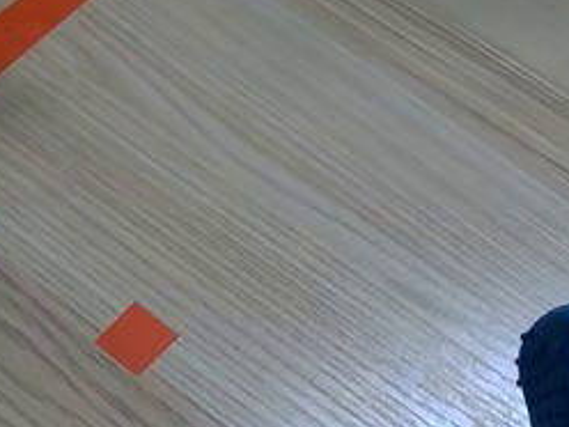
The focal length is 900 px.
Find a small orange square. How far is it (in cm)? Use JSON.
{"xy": [136, 338], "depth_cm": 29.8}
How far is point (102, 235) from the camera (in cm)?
31.1
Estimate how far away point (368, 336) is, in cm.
31.0
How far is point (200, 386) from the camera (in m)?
0.294
